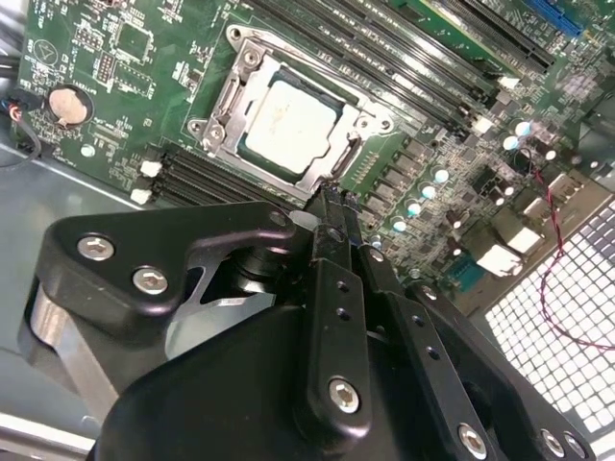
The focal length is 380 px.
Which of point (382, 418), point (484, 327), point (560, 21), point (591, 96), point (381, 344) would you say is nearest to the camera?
point (382, 418)

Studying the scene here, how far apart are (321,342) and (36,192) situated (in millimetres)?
209

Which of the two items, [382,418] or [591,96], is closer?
[382,418]

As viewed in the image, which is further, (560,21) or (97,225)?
(560,21)

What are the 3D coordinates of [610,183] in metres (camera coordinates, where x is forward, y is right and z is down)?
(0.202, 0.164, -0.024)

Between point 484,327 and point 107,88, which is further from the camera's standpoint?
point 484,327

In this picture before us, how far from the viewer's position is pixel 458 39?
0.568 feet

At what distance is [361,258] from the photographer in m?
0.121

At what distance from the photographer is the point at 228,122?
212 mm

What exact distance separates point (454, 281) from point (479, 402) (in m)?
0.192

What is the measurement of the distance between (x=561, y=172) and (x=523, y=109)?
42 mm

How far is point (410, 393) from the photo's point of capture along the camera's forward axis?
7.5cm

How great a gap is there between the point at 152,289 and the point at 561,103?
235 millimetres

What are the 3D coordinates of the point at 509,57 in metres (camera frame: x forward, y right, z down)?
(0.193, 0.105, -0.088)

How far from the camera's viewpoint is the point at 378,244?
0.823 feet

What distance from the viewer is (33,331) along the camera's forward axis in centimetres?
7.6

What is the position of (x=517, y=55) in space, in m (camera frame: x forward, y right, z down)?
(0.189, 0.106, -0.087)

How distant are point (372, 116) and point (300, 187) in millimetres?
59

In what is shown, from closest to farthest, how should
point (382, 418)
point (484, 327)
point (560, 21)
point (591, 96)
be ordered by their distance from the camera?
point (382, 418) < point (560, 21) < point (591, 96) < point (484, 327)

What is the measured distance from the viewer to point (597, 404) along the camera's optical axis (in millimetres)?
165

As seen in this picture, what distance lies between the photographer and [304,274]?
10.5cm

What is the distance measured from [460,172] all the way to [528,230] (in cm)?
5.1

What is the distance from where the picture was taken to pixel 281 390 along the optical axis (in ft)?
0.216
